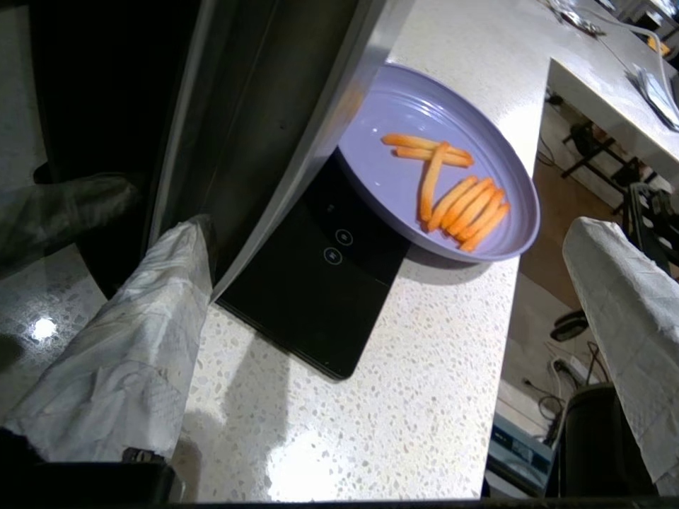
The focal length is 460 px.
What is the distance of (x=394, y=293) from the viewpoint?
12.11 inches

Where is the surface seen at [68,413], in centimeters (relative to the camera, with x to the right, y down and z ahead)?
(-4.3, 2.5, 7.4)

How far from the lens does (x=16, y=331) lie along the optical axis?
197mm

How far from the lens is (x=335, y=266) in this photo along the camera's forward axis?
0.29 metres

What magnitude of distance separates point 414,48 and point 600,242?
0.46m

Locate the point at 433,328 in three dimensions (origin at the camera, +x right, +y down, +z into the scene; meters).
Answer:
(0.064, 0.050, 0.308)

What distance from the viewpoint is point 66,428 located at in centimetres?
7.2

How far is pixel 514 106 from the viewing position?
56.4cm

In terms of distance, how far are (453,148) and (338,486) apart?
29.0 centimetres

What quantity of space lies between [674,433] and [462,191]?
0.30 meters

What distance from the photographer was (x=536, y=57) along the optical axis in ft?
2.23

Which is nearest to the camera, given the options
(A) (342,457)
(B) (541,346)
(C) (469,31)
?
(A) (342,457)

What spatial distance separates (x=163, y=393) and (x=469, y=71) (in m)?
0.56

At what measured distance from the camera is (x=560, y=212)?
2114mm

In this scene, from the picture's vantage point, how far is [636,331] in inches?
3.79

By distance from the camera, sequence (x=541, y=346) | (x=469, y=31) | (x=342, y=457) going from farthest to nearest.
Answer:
(x=541, y=346), (x=469, y=31), (x=342, y=457)

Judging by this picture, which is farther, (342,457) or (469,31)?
(469,31)

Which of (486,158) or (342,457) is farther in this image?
(486,158)

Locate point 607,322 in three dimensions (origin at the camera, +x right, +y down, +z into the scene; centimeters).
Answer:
(6.4, 1.6, 10.8)

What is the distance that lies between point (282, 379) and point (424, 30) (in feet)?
1.58

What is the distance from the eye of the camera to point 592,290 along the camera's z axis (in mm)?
115

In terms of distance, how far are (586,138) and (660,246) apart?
199.3cm
